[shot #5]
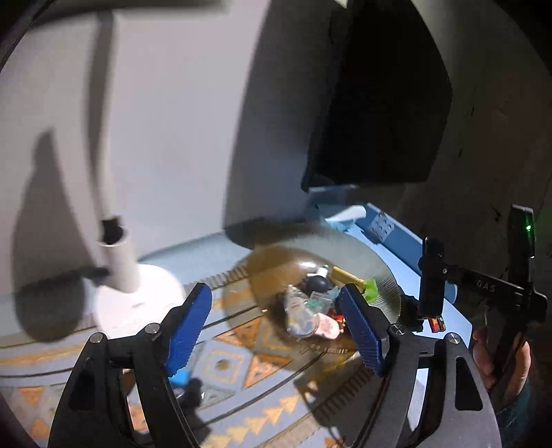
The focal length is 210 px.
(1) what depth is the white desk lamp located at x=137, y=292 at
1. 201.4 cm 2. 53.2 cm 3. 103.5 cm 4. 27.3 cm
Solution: 4. 27.3 cm
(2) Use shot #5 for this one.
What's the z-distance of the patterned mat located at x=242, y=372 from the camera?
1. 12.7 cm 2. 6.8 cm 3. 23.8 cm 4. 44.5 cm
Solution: 3. 23.8 cm
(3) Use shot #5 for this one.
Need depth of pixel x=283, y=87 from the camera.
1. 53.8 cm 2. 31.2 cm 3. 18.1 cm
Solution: 2. 31.2 cm
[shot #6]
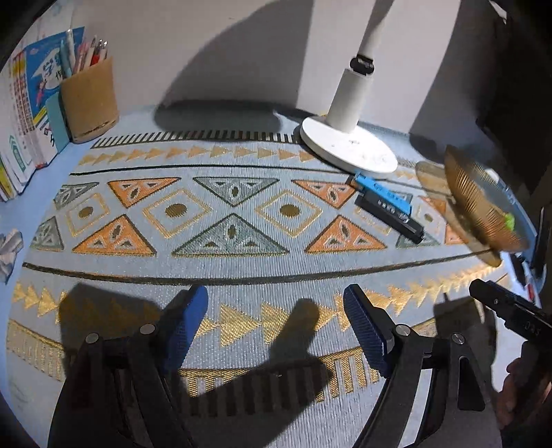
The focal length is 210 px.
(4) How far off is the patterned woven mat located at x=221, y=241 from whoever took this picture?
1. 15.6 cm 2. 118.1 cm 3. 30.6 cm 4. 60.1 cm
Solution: 1. 15.6 cm
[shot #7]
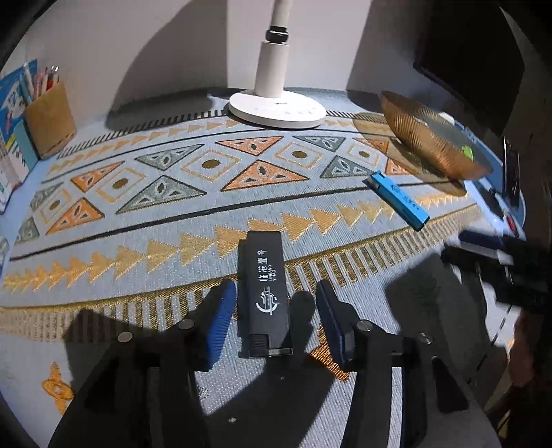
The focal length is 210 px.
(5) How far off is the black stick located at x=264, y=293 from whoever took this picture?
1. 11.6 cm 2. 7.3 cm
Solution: 1. 11.6 cm
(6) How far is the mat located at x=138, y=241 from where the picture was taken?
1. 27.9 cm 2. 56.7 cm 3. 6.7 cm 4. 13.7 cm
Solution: 4. 13.7 cm
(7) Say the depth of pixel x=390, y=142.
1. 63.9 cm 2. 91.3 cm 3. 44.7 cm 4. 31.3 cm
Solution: 4. 31.3 cm
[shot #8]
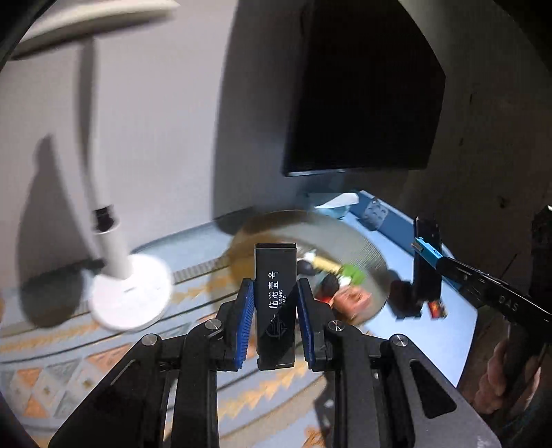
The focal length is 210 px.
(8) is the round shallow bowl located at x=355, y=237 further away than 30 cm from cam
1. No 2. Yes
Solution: 2. Yes
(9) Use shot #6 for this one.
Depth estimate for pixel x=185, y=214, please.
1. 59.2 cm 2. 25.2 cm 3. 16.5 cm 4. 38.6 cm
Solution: 3. 16.5 cm
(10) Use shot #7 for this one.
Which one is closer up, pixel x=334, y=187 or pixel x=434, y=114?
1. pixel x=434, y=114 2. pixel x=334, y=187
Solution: 2. pixel x=334, y=187
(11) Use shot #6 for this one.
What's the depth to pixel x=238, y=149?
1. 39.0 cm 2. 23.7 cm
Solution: 2. 23.7 cm
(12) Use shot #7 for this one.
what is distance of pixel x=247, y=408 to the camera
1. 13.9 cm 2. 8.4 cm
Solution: 2. 8.4 cm
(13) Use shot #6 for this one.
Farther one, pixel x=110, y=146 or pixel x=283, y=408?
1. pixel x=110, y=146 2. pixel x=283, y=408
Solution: 1. pixel x=110, y=146
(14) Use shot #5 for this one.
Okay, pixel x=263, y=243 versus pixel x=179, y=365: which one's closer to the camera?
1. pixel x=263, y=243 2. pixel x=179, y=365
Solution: 2. pixel x=179, y=365
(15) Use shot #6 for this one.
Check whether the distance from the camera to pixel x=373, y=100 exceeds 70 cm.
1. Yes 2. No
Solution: 2. No
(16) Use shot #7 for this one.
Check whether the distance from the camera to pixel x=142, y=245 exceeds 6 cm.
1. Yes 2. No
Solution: 1. Yes
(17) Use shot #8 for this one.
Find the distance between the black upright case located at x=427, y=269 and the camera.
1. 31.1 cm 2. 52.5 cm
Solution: 1. 31.1 cm
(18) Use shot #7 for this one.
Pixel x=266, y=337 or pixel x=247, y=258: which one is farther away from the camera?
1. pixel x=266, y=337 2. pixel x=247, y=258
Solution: 2. pixel x=247, y=258
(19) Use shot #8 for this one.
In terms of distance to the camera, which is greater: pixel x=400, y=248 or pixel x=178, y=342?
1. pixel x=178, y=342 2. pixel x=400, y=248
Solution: 2. pixel x=400, y=248
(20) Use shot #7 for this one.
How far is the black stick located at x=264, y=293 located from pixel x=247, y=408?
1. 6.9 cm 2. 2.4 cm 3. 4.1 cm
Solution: 1. 6.9 cm
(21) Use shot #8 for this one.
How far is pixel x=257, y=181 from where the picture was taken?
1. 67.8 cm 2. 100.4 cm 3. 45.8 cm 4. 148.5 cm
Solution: 3. 45.8 cm
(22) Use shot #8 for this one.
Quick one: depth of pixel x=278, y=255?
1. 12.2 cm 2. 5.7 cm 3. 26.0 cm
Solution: 1. 12.2 cm
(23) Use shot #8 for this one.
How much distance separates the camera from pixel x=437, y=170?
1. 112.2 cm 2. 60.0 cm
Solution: 1. 112.2 cm
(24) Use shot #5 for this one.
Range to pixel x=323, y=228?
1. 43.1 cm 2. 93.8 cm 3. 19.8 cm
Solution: 1. 43.1 cm
